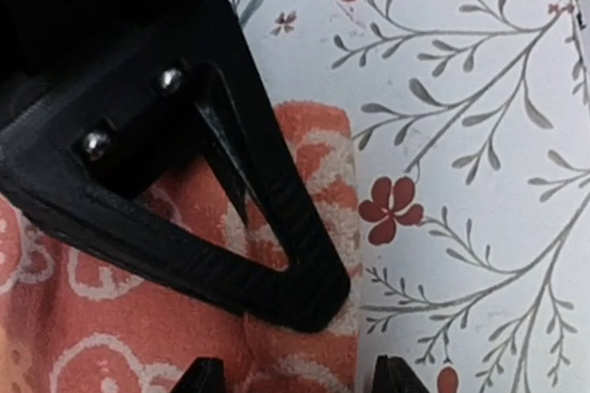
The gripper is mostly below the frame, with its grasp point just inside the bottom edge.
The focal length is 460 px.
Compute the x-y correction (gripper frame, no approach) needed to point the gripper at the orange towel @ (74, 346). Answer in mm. 77 mm left, 33 mm down
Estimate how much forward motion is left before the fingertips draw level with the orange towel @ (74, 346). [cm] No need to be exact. 3 cm
